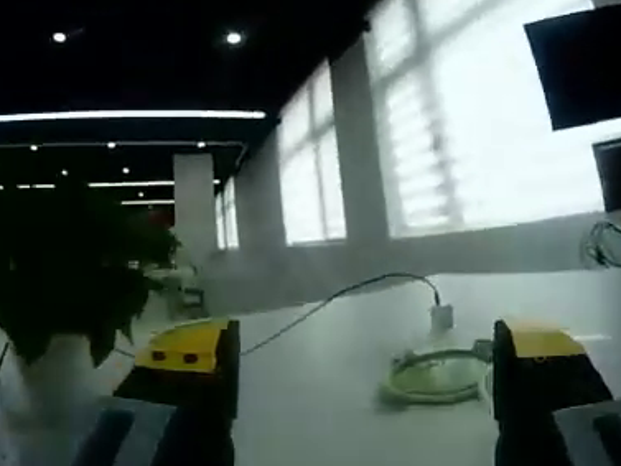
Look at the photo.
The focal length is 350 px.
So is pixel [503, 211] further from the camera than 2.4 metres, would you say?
No.
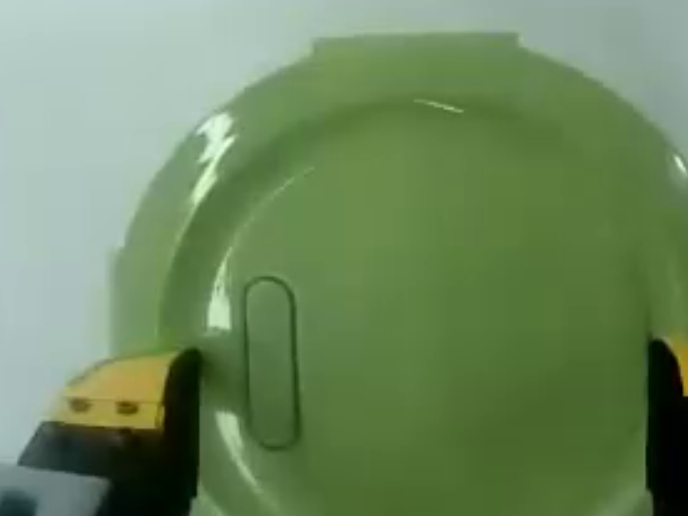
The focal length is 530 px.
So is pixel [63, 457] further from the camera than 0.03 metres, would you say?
Yes.
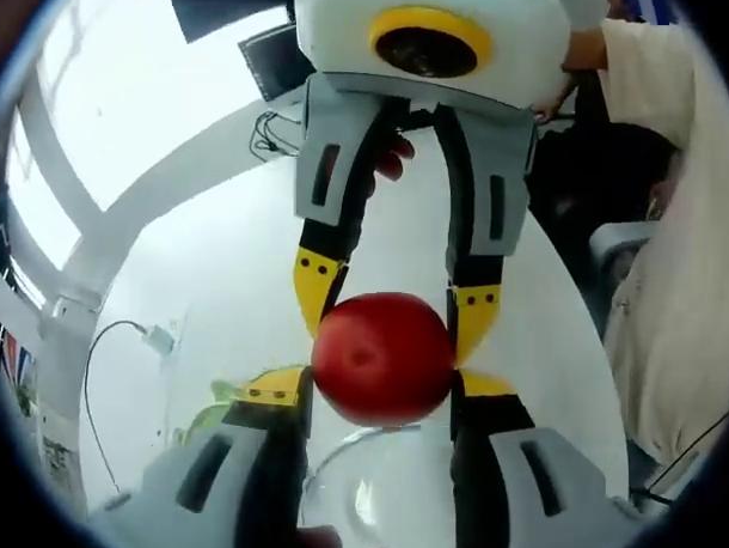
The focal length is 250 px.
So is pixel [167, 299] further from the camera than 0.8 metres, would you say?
No.
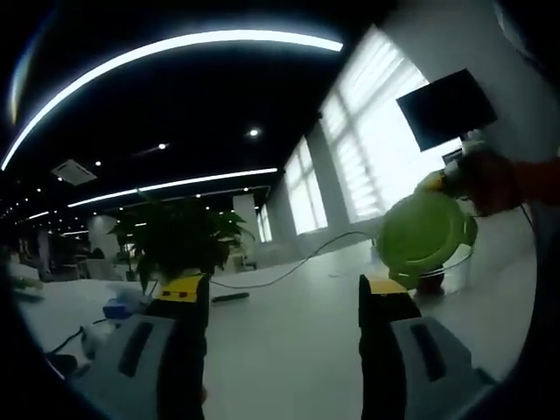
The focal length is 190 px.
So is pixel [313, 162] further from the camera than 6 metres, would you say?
No.
